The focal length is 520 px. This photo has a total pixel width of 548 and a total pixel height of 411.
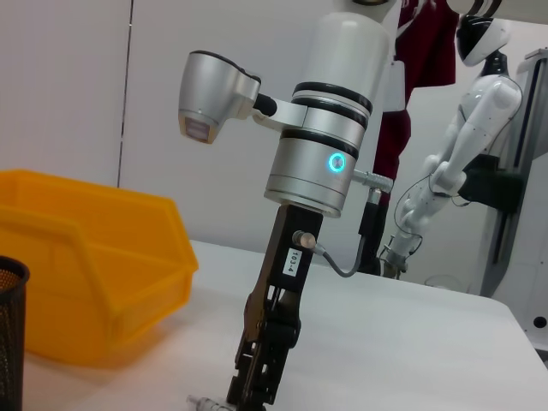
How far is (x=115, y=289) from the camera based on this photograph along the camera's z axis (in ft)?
1.675

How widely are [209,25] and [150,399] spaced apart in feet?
1.819

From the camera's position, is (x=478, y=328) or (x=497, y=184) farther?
(x=497, y=184)

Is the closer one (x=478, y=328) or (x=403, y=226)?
(x=478, y=328)

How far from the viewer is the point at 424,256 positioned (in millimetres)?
2262

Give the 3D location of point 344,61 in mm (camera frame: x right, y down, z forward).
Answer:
(53, -102, 363)

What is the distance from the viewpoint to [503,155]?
71.71 inches

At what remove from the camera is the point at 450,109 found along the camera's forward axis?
2170mm

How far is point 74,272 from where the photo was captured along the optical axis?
383mm

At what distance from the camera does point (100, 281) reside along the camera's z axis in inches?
14.76

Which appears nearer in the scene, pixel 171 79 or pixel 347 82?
pixel 347 82

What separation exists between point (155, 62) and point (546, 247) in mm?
1430

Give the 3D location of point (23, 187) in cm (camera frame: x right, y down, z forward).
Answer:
(-25.1, -2.1, 54.0)

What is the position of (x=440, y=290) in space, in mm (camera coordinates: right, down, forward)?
(239, 115, 730)

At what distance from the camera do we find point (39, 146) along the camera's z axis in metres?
0.630

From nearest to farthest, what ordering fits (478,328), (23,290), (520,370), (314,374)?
1. (23,290)
2. (314,374)
3. (520,370)
4. (478,328)

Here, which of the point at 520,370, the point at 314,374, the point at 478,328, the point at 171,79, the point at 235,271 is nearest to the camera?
the point at 314,374

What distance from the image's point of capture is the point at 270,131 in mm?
776

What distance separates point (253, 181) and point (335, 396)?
0.427 meters

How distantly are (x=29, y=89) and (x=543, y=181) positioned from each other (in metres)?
1.565

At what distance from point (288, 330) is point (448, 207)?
200.6 cm

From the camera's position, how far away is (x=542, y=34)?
2089mm

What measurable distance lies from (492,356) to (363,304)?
0.503 feet
